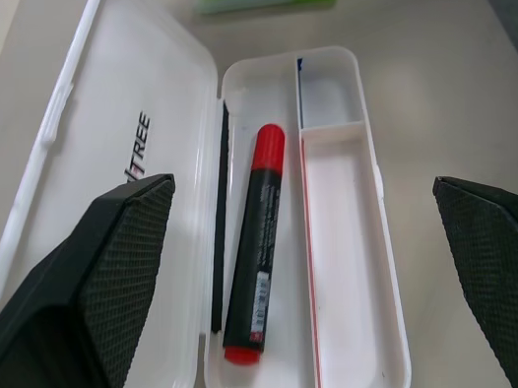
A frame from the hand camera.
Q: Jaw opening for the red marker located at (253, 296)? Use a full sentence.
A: A gripper closing on the red marker located at (253, 296) needs an opening of about 0.7 inches.
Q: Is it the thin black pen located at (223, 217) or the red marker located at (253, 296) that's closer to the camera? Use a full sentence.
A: The thin black pen located at (223, 217) and the red marker located at (253, 296) differ in depth, and the closer of them is the red marker.
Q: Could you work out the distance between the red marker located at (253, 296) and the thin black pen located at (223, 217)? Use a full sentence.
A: The vector from the red marker located at (253, 296) to the thin black pen located at (223, 217) has a length of 2.0 inches.
